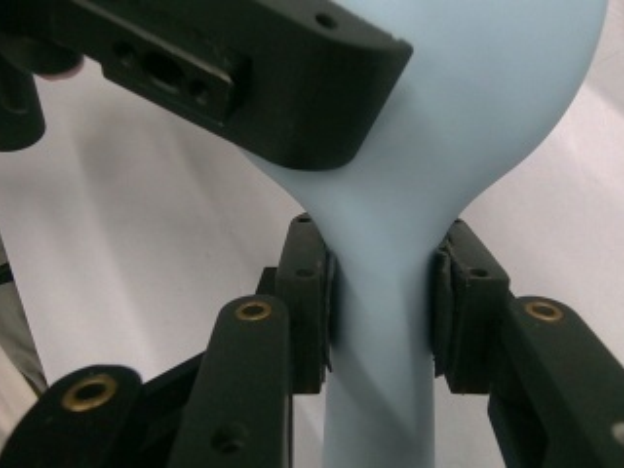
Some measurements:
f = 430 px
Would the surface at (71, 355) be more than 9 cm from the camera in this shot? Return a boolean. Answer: True
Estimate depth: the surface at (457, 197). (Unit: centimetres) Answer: Close to 8.3 cm.
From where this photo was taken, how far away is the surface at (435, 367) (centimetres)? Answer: Maybe 8.7 cm.
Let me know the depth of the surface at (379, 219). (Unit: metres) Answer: 0.083 m, roughly.
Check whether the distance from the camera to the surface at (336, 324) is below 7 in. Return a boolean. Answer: True
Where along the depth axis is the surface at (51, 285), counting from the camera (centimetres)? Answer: About 17.1 cm.
